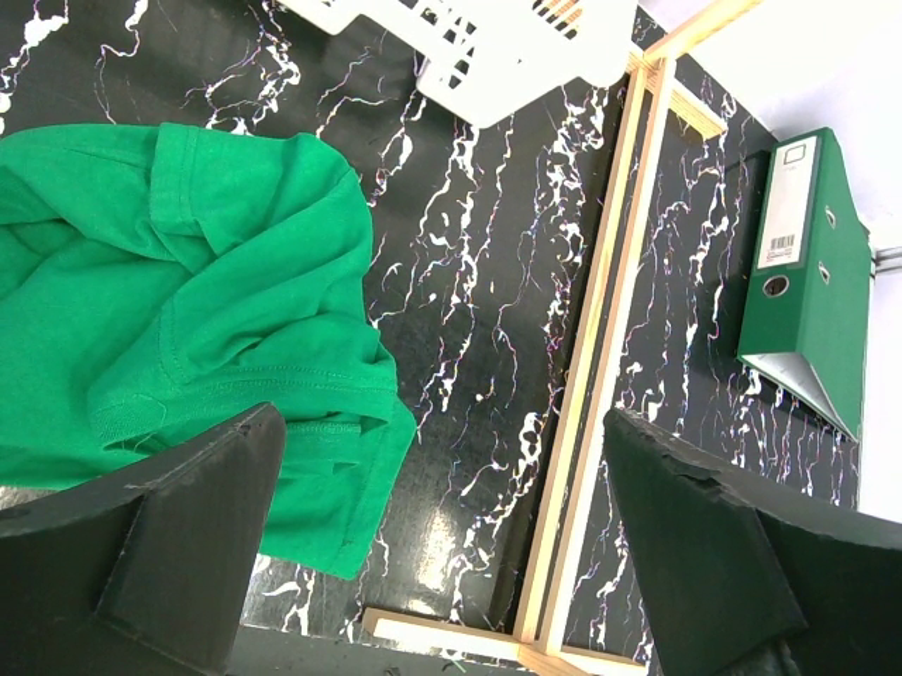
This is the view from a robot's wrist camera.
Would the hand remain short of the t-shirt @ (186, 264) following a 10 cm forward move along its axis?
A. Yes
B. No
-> A
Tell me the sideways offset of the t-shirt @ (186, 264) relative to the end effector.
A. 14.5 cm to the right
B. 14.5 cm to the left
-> B
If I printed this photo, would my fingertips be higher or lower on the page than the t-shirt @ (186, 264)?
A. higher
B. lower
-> B
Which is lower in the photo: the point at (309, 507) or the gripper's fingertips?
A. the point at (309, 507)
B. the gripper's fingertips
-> A
